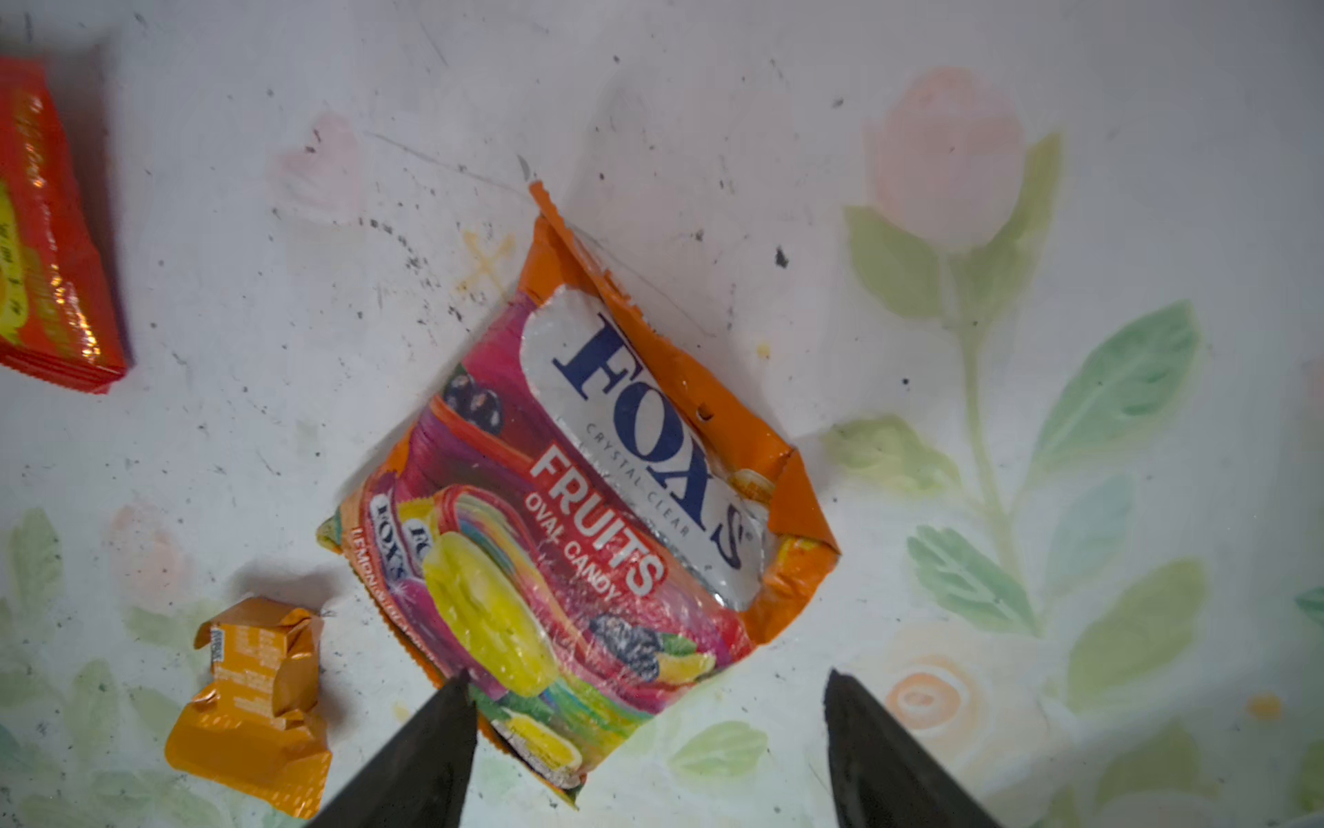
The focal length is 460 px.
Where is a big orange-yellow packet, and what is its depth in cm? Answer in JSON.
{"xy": [586, 539], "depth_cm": 12.6}
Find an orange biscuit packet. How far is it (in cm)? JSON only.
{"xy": [245, 740], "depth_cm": 19.1}
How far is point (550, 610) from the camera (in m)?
0.13
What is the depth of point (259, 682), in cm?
18.3
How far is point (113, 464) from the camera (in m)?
0.20
